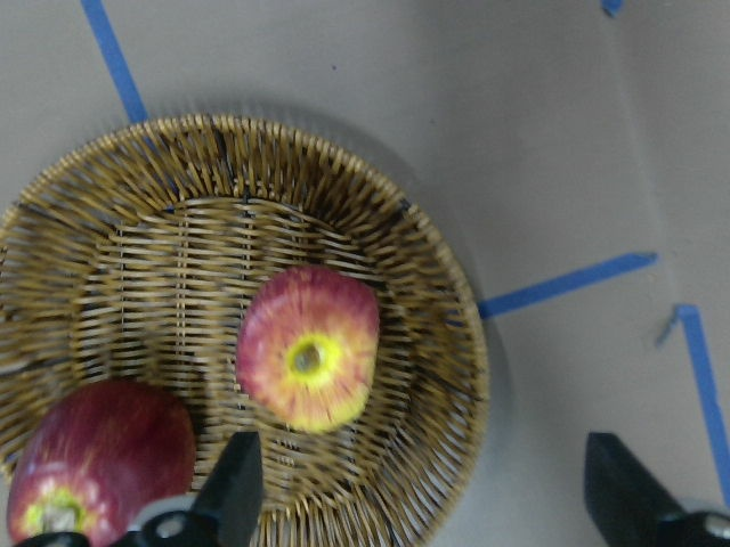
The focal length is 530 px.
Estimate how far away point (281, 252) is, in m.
0.263
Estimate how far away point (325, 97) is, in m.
0.256
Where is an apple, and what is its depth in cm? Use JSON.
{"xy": [308, 336], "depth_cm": 21.1}
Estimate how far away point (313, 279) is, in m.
0.218
